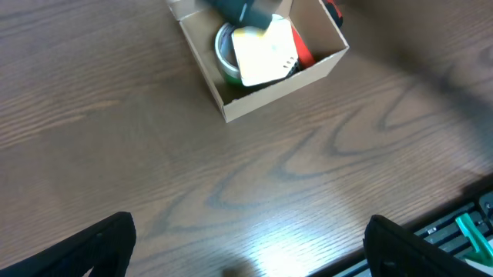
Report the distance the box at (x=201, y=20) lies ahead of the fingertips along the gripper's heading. 12.7 in
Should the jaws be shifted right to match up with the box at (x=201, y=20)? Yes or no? no
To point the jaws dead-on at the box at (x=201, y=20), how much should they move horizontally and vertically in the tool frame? 2.6 in to the left; 2.7 in up
